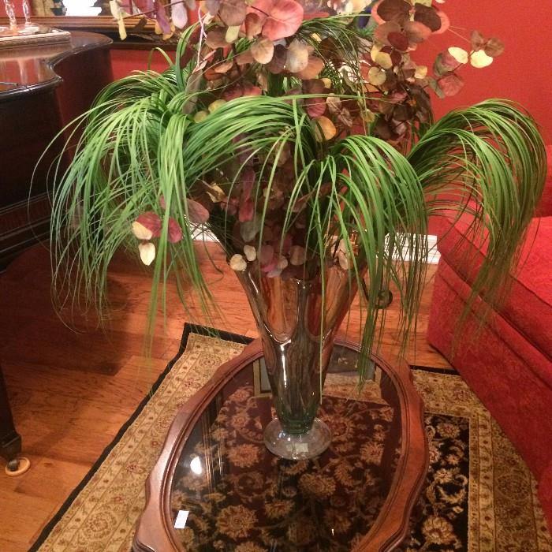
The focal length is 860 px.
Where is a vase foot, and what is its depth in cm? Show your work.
Position in the image: (297, 441)
Edge pixels: (264, 441), (330, 440)
Size in the image = √((330 − 264)² + (441 − 440)²) = 66 px
Physical size ≈ 13.8 cm
Distance = focal length × physical size / size in the image = 860 × 13.8 / 66 = 179.8 cm
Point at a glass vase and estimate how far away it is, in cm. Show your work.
Position in the image: (298, 351)
Edge pixels: (296, 458), (298, 280)
Size in the image = √((298 − 296)² + (458 − 280)²) = 178 px
Physical size ≈ 33.9 cm
Distance = focal length × physical size / size in the image = 860 × 33.9 / 178 = 163.8 cm
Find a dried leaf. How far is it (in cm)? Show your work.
Position in the image: (296, 56)
Edge pixels: (294, 72), (300, 40)
Size in the image = √((300 − 294)² + (72 − 40)²) = 33 px
Physical size ≈ 4.8 cm
Distance = focal length × physical size / size in the image = 860 × 4.8 / 33 = 125.1 cm
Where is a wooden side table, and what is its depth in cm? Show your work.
Position in the image: (281, 491)
Edge pixels: (147, 494), (426, 439)
Size in the image = √((426 − 147)² + (494 − 439)²) = 284 px
Physical size ≈ 57.0 cm
Distance = focal length × physical size / size in the image = 860 × 57.0 / 284 = 172.6 cm
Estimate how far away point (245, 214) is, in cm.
133.3
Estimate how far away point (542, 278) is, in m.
2.078
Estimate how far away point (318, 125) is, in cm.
132.8
